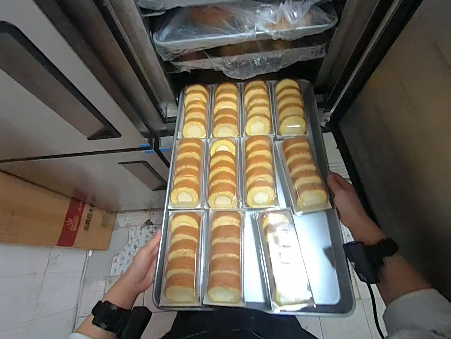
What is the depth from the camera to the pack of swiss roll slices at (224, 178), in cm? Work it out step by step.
Edges: (222, 138), (222, 209)
Real size parallel to the image plane ≈ 17.7 cm
Size in pixels = 209 - 138 = 71 px
Focal length ≈ 210 px
Depth = focal length × real size / size in pixels = 210 × 17.7 / 71 = 52.4 cm
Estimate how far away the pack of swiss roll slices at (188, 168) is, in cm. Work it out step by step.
Edges: (189, 138), (183, 207)
Real size parallel to the image plane ≈ 17.6 cm
Size in pixels = √((189 - 183)² + (207 - 138)²) = 69 px
Depth = focal length × real size / size in pixels = 210 × 17.6 / 69 = 53.6 cm
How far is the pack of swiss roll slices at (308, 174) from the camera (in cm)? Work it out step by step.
Edges: (294, 136), (313, 211)
Real size parallel to the image plane ≈ 18.4 cm
Size in pixels = √((313 - 294)² + (211 - 136)²) = 77 px
Depth = focal length × real size / size in pixels = 210 × 18.4 / 77 = 50.2 cm
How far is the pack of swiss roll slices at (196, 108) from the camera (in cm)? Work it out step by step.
Edges: (196, 84), (193, 138)
Real size parallel to the image plane ≈ 15.7 cm
Size in pixels = √((196 - 193)² + (138 - 84)²) = 54 px
Depth = focal length × real size / size in pixels = 210 × 15.7 / 54 = 61.1 cm
